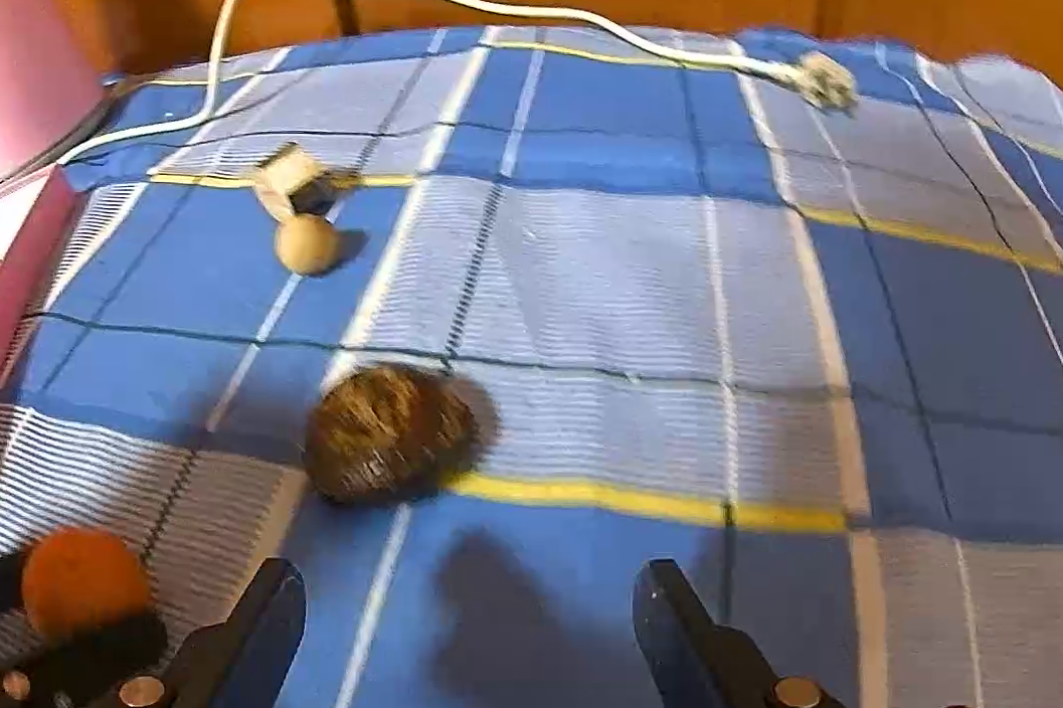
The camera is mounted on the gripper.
Looking from the bottom of the picture upward, is the dark brown wrinkled fruit near <388, 427> seen later than the small tan round fruit near <305, 241>?
=> no
To look directly at the small tan round fruit near <305, 241>, should a person facing the camera head-on turn right or left?
=> right
With 12 o'clock as straight ahead, which is closer to the direction of the blue checked cloth near <919, 373> for a viewer in front of the camera looking back at it: 3 o'clock or 9 o'clock?
=> 9 o'clock
